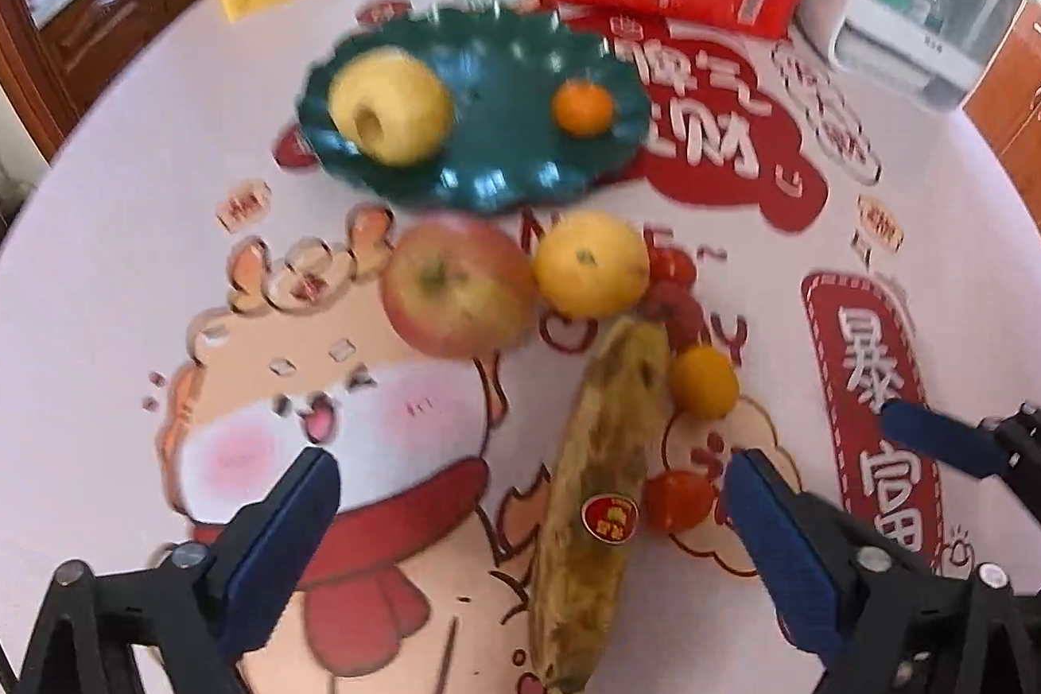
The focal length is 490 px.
The distance from the camera to the small lemon-coloured fruit at (703, 381) is 20.8 cm.
The real-world width of the red apple at (460, 291) is close to 6.5 cm.
The direct distance between the green plate at (504, 154) and the small lemon-coloured fruit at (703, 381) works out to 17.9 cm.
